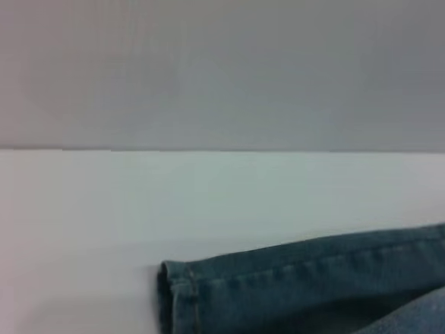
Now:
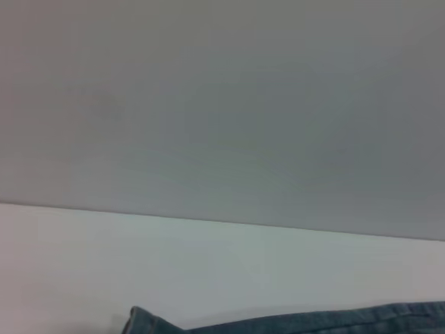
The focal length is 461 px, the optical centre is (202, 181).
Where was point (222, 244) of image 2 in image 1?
[279, 171]
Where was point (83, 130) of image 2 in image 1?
[130, 71]
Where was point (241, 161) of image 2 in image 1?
[287, 84]
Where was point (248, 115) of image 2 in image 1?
[289, 33]
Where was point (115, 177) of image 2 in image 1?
[166, 115]
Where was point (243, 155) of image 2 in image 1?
[289, 78]
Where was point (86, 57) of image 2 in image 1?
out of view
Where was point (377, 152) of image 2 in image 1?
[434, 57]
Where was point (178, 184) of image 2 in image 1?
[228, 115]
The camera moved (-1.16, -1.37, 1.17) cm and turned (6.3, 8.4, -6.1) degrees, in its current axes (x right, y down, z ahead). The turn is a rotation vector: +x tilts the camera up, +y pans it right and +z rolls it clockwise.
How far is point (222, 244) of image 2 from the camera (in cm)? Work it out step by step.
In image 1: (279, 171)
Lens distortion: small
With the camera's turn undone = (279, 171) rotated by (-6.3, -8.4, 6.1) degrees = (209, 226)
Disparity in y = 226 - 244 = -18 px
Pixels from centre = 226 - 181 = 45 px
Depth = (focal length * move down - pixels from centre * move ahead) / disparity = (461 * (-1.37) - 45 * 1.17) / (-18) = (-631.57 - 52.65) / (-18) = -684.22 / (-18) = 38.0 cm
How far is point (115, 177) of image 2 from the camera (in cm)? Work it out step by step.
In image 1: (166, 115)
Lens distortion: small
With the camera's turn undone = (166, 115) rotated by (-6.3, -8.4, 6.1) degrees = (102, 158)
Disparity in y = 158 - 177 = -19 px
Pixels from centre = 158 - 181 = -23 px
Depth = (focal length * move down - pixels from centre * move ahead) / disparity = (461 * (-1.37) - (-23) * 1.17) / (-19) = (-631.57 - (-26.91)) / (-19) = -604.66 / (-19) = 31.8 cm
